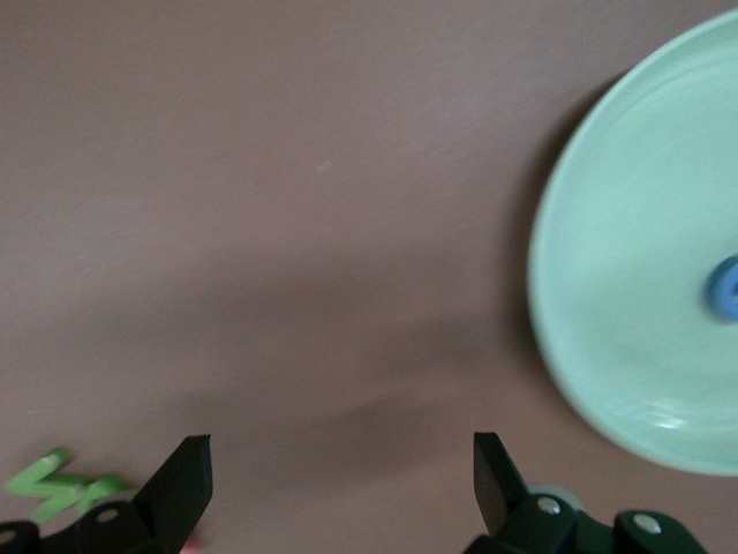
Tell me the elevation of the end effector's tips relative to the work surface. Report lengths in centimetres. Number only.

6.5

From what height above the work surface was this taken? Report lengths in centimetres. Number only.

21.4

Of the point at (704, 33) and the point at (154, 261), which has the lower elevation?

point at (154, 261)

